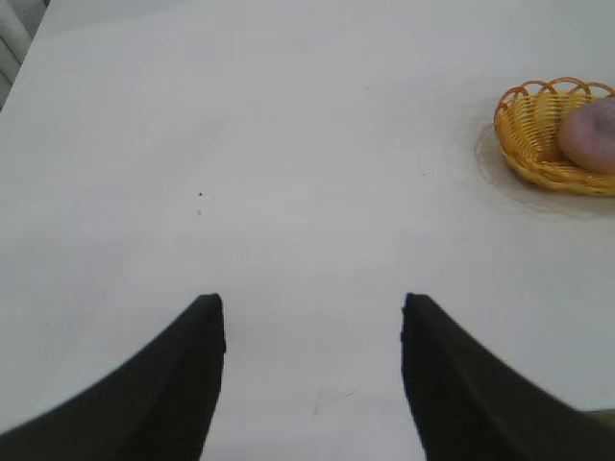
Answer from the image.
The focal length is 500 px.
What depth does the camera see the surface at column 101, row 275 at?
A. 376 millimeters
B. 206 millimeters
A
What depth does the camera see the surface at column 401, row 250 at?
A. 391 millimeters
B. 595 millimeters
A
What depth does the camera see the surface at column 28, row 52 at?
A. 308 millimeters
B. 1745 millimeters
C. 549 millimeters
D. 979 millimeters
C
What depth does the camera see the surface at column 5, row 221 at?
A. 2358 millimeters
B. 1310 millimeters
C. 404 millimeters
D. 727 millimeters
C
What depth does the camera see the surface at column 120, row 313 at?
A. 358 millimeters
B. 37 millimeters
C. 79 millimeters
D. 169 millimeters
A
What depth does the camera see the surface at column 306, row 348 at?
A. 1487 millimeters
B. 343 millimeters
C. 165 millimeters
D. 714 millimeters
B
